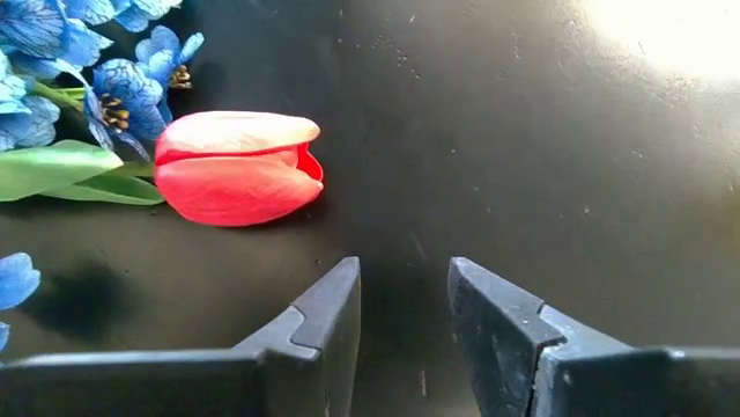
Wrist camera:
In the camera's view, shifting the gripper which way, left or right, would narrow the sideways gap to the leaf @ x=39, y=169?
left

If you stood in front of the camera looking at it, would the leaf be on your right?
yes

